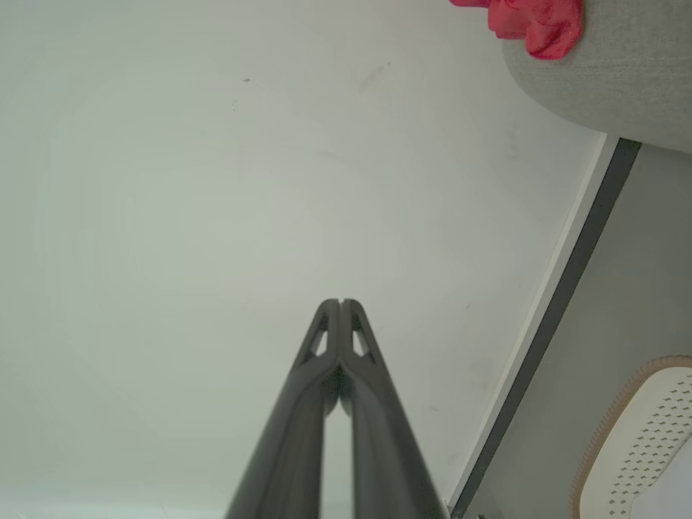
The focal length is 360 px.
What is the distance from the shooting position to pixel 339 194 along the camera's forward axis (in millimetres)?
553

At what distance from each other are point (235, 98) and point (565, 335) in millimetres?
709

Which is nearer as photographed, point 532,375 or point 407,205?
point 407,205

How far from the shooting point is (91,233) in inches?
21.63

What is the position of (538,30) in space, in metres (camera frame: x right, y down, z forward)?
(0.135, -0.161, 0.251)

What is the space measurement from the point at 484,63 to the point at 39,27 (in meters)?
0.579

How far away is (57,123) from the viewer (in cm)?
48.2

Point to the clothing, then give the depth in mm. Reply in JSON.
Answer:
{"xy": [534, 21], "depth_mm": 248}

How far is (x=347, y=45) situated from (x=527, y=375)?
70.4 centimetres

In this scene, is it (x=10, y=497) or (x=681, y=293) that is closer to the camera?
(x=681, y=293)

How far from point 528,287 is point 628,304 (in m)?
0.154

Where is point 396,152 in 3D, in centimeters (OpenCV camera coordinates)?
(7.3, -15.8, 53.3)

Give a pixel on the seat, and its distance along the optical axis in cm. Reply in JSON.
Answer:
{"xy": [664, 87], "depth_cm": 19.6}

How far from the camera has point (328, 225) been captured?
573 millimetres

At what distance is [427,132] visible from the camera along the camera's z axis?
525mm

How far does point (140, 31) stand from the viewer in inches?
17.72

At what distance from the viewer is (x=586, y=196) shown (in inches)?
22.53

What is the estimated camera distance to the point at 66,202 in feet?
1.728
